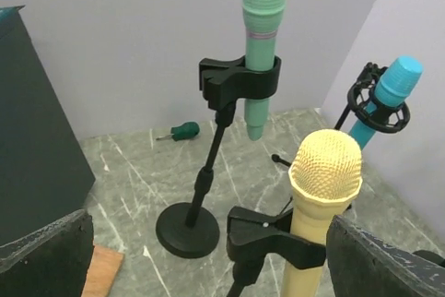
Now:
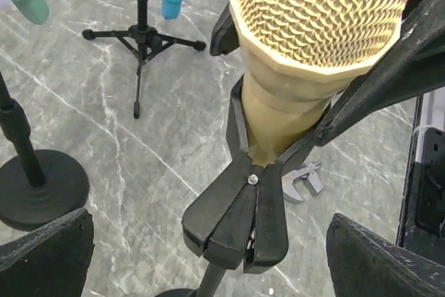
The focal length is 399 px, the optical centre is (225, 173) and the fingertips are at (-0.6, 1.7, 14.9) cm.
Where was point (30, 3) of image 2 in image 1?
[255, 129]
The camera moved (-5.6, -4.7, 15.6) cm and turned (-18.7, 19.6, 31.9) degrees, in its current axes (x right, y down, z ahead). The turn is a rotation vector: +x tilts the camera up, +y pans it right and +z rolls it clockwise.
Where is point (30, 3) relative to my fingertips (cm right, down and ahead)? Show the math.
In image 1: (255, 129)
Lens distortion: small, but the parallax is too slight for a reliable depth
Estimated depth: about 31.3 cm
Right of the camera: about -15.5 cm
Down from the camera: about -13.5 cm
From the fingertips = (right, down, depth) - fingertips = (-15.5, -13.5, 31.3) - (-0.6, 1.7, 14.9) = (-14.9, -15.2, 16.4) cm
Is that point where the fingertips would close? no
